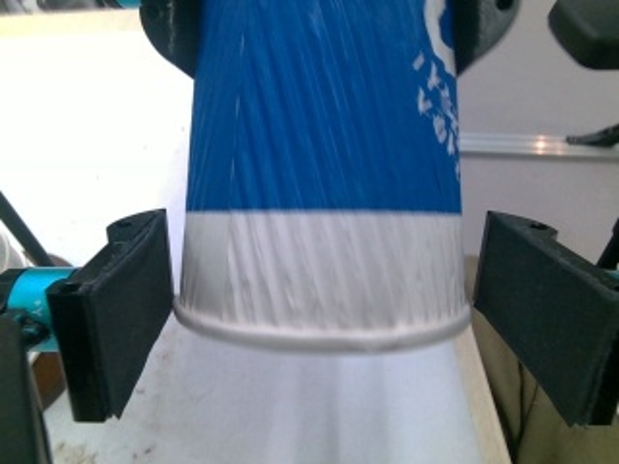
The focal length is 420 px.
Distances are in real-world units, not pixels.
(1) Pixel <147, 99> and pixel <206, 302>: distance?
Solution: 0.325 metres.
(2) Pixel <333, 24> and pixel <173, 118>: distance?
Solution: 0.288 metres.
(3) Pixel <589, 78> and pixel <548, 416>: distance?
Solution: 1.493 metres.
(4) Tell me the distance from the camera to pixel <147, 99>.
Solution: 0.358 metres.
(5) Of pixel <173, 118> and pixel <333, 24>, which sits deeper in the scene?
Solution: Pixel <173, 118>.
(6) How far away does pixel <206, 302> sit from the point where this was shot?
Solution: 0.086 metres.
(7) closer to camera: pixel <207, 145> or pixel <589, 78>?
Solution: Pixel <207, 145>.
